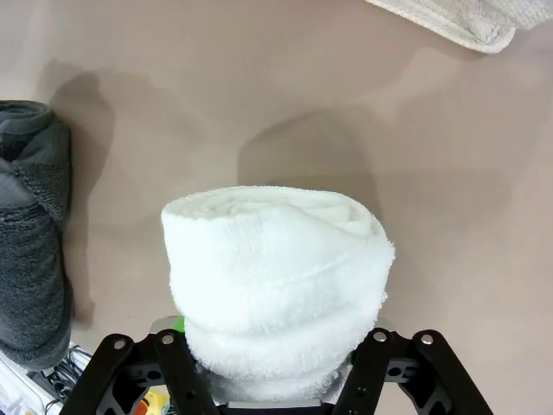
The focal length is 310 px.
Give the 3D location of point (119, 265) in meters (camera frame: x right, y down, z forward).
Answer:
(-0.105, 0.035, 0.188)

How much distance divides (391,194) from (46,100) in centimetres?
21.7

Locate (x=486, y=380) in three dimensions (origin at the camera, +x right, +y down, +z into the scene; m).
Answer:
(0.150, 0.119, 0.164)

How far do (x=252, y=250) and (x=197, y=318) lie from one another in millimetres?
29

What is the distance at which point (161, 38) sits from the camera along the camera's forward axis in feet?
0.433

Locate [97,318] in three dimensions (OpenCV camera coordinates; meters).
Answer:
(-0.146, 0.085, 0.216)

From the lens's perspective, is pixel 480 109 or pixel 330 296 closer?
pixel 330 296

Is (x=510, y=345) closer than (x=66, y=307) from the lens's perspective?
Yes

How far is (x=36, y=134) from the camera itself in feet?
0.420

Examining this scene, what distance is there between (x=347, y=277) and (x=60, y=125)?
0.174 metres

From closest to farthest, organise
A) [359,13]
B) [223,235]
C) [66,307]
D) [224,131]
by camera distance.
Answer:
[223,235], [359,13], [224,131], [66,307]

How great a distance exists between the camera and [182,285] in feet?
0.299

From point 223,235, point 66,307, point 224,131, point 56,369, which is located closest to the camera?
point 223,235

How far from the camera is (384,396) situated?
183 mm

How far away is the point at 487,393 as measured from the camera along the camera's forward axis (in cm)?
16.8

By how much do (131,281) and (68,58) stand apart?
0.495ft

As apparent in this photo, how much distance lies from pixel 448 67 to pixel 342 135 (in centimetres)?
5.8

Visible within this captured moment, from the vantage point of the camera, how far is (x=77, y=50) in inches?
5.58

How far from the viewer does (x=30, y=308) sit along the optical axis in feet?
0.494

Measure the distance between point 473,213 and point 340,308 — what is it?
9.2cm

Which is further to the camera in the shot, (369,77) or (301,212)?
(369,77)

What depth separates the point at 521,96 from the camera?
0.107 m

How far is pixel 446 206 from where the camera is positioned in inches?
5.26
